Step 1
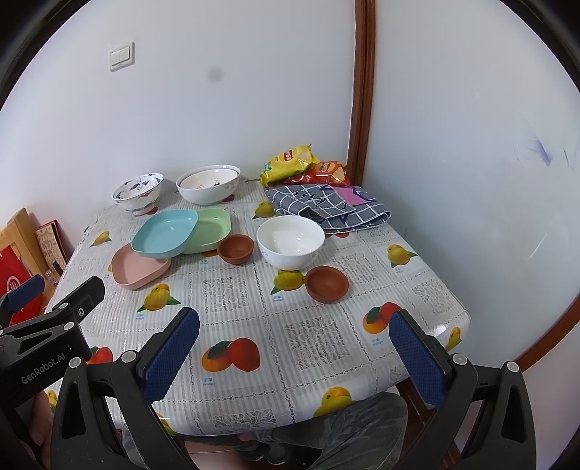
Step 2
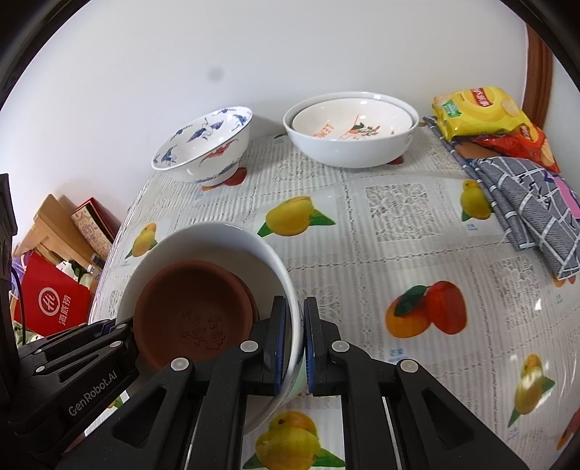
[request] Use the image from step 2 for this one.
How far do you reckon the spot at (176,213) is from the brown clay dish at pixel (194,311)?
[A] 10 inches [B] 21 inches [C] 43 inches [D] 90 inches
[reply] A
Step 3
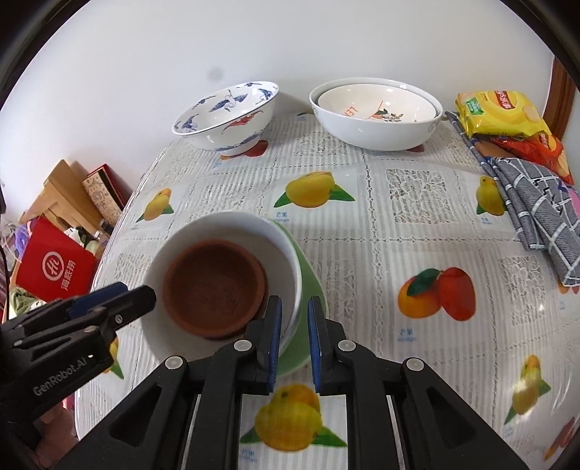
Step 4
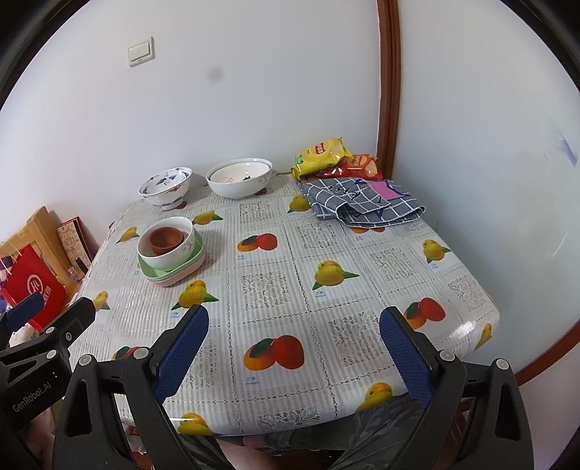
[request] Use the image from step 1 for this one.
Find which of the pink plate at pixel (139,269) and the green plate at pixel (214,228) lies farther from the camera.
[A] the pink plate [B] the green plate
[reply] B
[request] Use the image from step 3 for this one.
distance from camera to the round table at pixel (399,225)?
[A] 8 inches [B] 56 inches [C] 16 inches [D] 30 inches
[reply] A
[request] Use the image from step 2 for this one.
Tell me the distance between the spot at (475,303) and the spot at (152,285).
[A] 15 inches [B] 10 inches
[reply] B
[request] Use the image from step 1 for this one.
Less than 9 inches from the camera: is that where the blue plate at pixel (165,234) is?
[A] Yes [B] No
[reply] B
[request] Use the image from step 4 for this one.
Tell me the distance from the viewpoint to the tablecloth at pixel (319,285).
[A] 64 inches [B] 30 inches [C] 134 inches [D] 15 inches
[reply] D
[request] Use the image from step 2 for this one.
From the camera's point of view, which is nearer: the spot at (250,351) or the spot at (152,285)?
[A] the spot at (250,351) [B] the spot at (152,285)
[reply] A
